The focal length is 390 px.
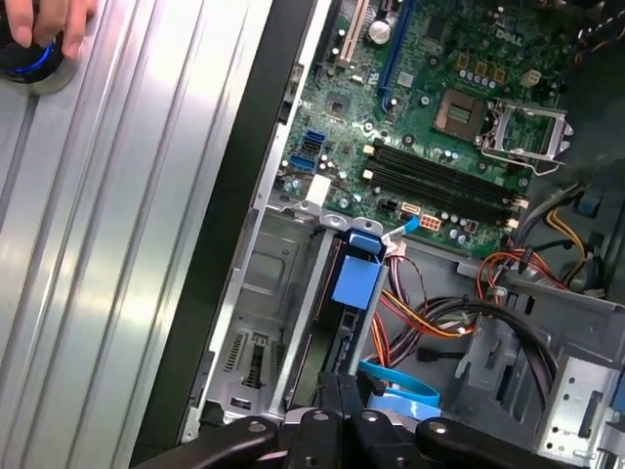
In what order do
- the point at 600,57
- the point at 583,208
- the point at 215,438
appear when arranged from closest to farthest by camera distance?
the point at 215,438 → the point at 600,57 → the point at 583,208

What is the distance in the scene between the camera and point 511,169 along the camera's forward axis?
0.360 metres

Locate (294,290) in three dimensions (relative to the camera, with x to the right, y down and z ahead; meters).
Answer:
(-0.017, 0.048, 0.363)

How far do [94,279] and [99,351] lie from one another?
6.7 centimetres

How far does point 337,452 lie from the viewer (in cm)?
9.1

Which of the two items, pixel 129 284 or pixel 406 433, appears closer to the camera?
pixel 406 433

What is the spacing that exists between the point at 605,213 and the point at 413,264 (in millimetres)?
202

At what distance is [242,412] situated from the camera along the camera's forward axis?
210 millimetres

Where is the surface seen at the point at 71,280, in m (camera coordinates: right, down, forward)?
(-0.221, 0.038, 0.351)

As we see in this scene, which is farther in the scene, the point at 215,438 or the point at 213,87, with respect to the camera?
the point at 213,87

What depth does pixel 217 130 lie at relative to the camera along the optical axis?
0.356 metres

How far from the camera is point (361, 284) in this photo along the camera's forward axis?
0.695 feet

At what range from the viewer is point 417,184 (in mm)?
347

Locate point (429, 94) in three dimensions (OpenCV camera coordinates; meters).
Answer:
(0.106, -0.132, 0.350)

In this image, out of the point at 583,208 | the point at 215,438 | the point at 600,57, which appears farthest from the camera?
the point at 583,208

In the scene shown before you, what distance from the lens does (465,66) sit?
1.131ft

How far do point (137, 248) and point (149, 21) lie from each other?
0.206 meters

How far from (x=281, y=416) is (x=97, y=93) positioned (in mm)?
318

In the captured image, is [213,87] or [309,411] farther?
[213,87]

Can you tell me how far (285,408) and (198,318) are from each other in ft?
0.245

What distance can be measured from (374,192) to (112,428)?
1.083 ft

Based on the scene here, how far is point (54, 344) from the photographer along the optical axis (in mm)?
354

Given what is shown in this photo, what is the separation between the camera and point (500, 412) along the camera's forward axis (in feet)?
1.007
